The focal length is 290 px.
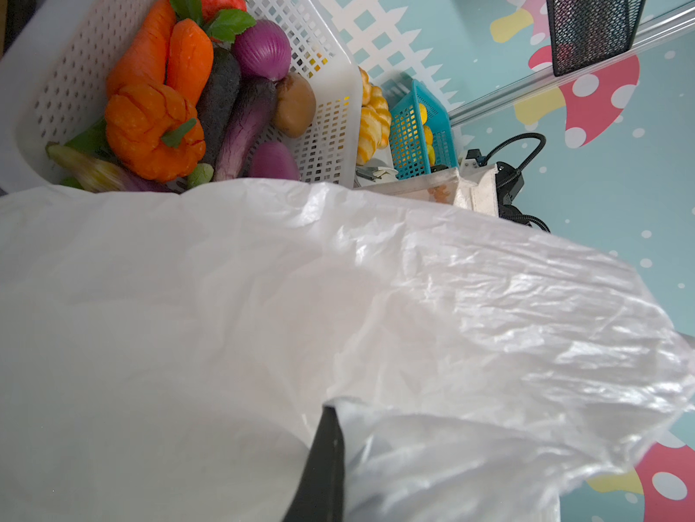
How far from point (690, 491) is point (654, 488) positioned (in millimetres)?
50

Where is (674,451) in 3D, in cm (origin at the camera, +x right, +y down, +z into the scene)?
(64.4, 35.1, 59.3)

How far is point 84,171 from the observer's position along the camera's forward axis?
0.634 feet

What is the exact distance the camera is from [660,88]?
23.74 inches

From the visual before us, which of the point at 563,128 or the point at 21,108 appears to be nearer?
the point at 21,108

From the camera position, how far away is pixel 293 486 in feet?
0.319

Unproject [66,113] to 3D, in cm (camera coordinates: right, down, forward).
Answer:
(-19.0, -9.3, 19.1)

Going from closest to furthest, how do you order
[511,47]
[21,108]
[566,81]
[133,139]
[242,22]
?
[21,108]
[133,139]
[242,22]
[511,47]
[566,81]

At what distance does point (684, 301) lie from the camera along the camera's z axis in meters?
0.582

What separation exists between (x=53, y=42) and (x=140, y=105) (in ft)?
0.172

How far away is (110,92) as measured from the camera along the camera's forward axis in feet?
0.759

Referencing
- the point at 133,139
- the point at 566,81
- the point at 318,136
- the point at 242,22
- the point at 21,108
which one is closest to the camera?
the point at 21,108

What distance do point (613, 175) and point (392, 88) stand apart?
20.72 inches

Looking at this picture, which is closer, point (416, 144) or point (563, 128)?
point (416, 144)

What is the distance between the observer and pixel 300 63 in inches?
16.08

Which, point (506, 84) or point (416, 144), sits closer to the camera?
point (416, 144)

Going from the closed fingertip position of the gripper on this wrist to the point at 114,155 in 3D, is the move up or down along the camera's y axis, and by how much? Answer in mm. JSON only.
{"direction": "up", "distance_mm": 123}

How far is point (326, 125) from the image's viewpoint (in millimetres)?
406

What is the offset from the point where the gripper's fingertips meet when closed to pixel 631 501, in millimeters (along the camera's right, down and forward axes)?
(595, 421, 536)

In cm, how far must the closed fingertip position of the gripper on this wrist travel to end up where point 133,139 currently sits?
22.7

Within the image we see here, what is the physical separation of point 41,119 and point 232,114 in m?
0.179

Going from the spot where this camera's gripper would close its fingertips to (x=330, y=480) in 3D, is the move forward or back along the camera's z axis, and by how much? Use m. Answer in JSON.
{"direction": "back", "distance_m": 0.031}

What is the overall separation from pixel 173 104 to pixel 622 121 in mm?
864

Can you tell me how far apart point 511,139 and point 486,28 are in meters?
0.274

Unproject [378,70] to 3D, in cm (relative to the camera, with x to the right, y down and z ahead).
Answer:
(6.9, -38.9, 62.5)

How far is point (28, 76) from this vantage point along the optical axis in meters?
0.141

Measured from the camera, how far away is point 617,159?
25.27 inches
